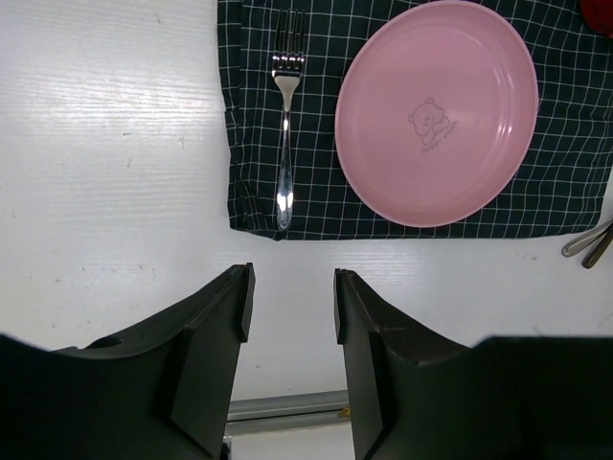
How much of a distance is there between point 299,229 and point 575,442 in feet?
1.138

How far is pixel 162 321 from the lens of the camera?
0.090 meters

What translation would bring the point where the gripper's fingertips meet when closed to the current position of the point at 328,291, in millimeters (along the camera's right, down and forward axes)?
(29, 46, 257)

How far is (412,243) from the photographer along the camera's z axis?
0.408 meters

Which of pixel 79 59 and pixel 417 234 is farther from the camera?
pixel 417 234

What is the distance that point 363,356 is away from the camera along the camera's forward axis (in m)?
0.087

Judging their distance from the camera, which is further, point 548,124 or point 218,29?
point 548,124

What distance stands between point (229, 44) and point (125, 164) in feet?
0.446

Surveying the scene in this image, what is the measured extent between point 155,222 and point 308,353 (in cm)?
22.0

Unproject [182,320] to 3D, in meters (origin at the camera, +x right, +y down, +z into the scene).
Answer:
(-0.030, 0.021, 0.091)

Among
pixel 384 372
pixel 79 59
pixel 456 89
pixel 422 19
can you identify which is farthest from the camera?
pixel 456 89

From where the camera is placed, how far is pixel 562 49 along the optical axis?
1.197 feet

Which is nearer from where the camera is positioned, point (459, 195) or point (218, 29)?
point (218, 29)

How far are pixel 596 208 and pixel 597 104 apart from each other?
113mm

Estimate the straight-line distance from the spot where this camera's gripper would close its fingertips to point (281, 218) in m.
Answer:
0.219

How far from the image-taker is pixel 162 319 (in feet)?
0.299

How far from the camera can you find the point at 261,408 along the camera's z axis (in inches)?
17.41

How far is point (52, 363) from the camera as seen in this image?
0.141 ft

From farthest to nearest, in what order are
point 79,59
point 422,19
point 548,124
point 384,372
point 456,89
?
point 548,124 → point 456,89 → point 422,19 → point 79,59 → point 384,372

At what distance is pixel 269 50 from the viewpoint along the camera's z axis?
31.7cm

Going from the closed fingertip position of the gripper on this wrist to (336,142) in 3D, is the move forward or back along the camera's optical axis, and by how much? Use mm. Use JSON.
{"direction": "forward", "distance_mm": 188}

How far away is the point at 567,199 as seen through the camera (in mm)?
415

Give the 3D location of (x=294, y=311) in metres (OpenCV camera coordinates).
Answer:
(-0.013, 0.085, 0.408)

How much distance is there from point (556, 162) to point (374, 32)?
24.3 centimetres

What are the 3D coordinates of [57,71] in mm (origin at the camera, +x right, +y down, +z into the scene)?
(-198, -129, 296)

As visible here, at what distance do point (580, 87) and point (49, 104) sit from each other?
495mm

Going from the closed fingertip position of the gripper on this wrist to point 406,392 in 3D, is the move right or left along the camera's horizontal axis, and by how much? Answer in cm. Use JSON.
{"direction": "right", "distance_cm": 2.1}
